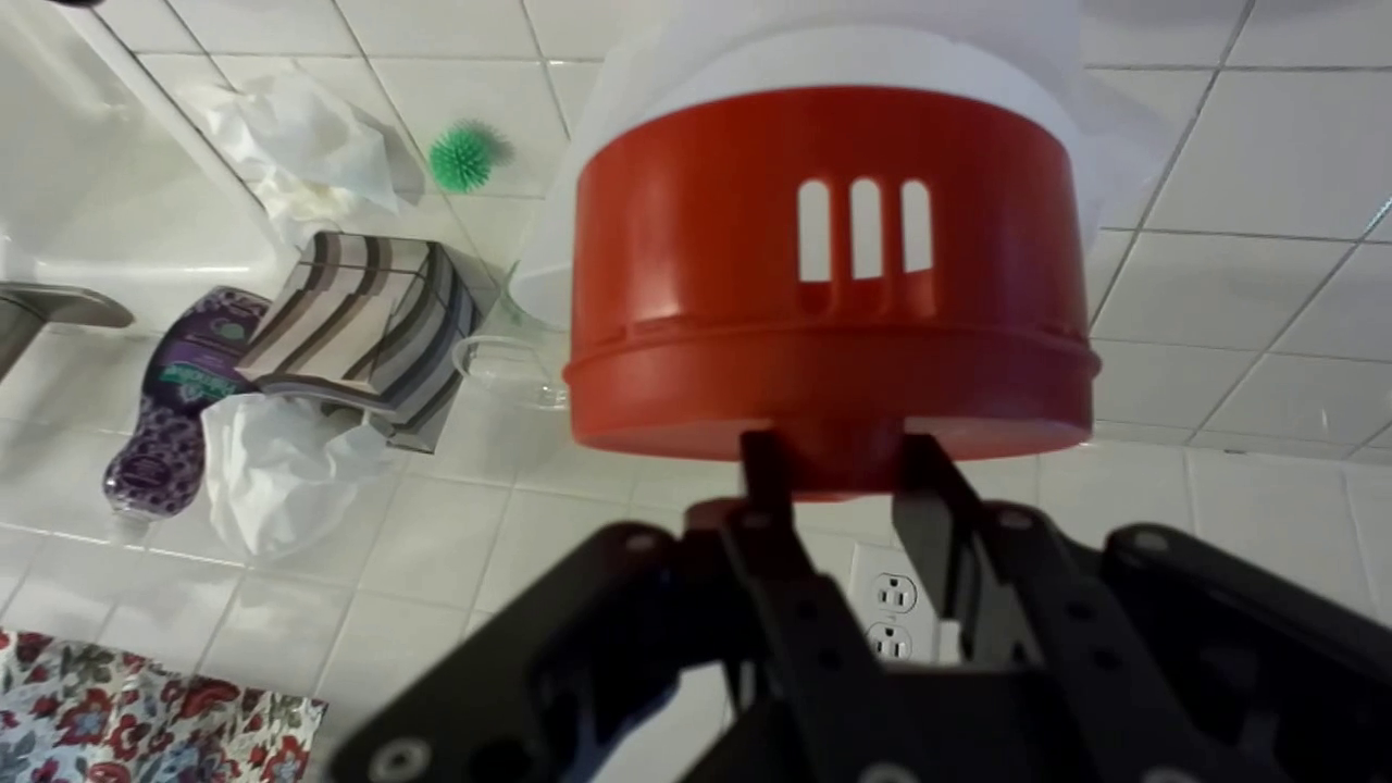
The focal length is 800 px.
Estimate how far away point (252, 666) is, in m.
0.684
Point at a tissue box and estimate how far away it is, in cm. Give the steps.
Position in the image: (370, 317)
Edges: (337, 404), (404, 240)
Apparent size = √((404 − 337)² + (404 − 240)²) = 177 px
Physical size ≈ 13.5 cm
Distance = focal length × physical size ÷ apparent size = 800 × 13.5 ÷ 177 = 61.0 cm
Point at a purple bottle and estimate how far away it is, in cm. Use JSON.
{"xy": [152, 482], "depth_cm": 66.7}
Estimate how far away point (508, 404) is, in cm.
76.4
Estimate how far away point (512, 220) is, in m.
0.574
